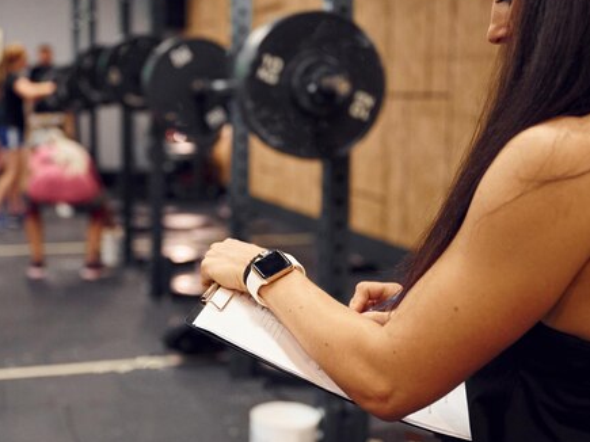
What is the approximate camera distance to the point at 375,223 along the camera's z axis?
5575 millimetres

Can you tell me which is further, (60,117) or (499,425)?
(60,117)

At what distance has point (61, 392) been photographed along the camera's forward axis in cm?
314

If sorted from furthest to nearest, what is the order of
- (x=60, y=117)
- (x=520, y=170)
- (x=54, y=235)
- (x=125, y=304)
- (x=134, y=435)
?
(x=54, y=235) → (x=60, y=117) → (x=125, y=304) → (x=134, y=435) → (x=520, y=170)

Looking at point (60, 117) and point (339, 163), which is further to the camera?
point (60, 117)

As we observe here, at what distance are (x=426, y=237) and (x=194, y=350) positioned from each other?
2.80m

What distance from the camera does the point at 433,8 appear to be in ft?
15.5

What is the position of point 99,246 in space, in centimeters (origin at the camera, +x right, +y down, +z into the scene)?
(-119, 15, 514)

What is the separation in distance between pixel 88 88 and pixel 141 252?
116cm

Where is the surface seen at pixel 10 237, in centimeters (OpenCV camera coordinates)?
(-216, 13, 639)

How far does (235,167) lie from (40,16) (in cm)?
751

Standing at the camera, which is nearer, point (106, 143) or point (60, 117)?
point (60, 117)

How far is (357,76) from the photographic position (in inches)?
87.3

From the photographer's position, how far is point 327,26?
2.17 meters

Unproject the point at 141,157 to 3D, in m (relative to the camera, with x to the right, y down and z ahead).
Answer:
(-1.86, -0.77, 10.21)

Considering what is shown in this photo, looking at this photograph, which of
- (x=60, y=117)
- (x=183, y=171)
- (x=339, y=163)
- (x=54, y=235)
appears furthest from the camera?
(x=183, y=171)

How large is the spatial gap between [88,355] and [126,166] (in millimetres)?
1846

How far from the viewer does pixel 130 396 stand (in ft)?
10.2

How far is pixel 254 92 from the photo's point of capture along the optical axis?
214cm

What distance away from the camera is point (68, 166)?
4.63 meters

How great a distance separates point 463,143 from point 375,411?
3837mm

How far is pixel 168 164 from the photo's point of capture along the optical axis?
8.71 metres

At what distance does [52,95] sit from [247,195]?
3.11 metres
